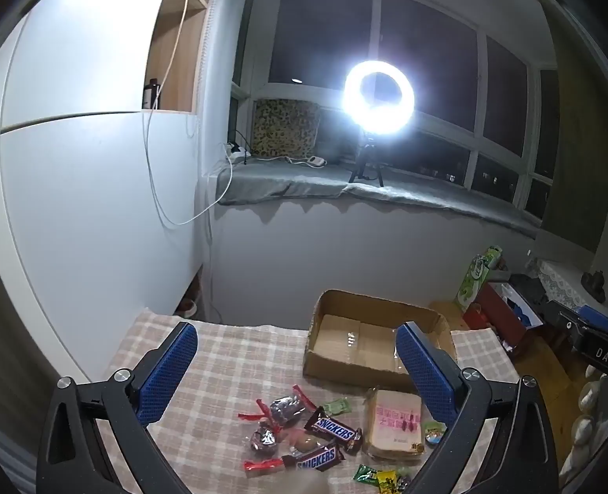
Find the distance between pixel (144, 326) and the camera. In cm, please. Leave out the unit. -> 37.1
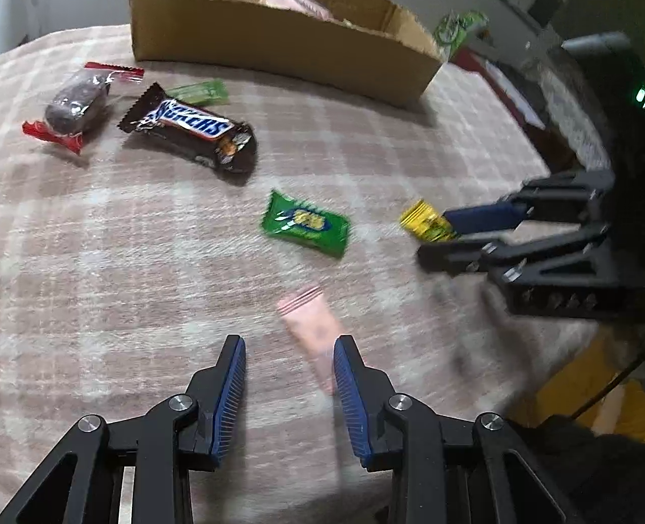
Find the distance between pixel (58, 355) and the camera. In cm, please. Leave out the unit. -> 9.2
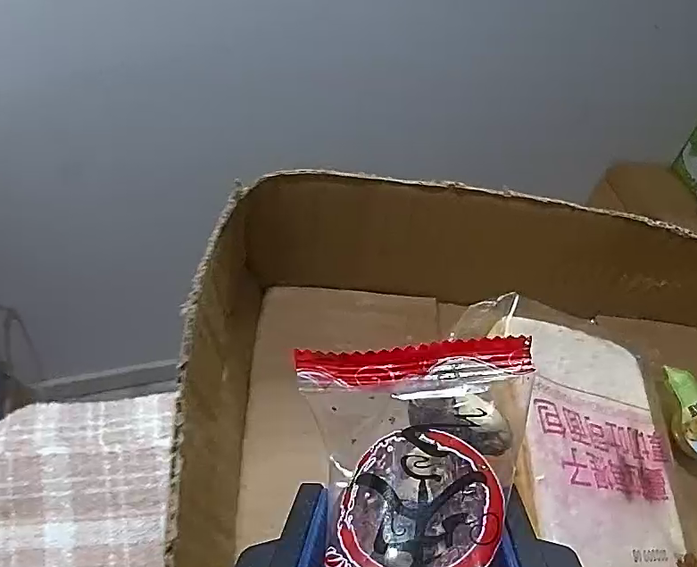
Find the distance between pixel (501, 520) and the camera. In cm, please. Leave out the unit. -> 9.1
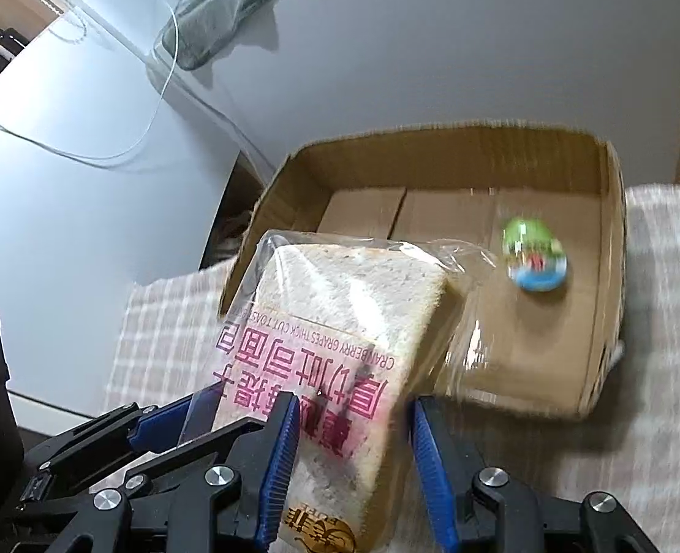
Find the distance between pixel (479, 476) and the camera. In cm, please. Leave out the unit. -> 7.0
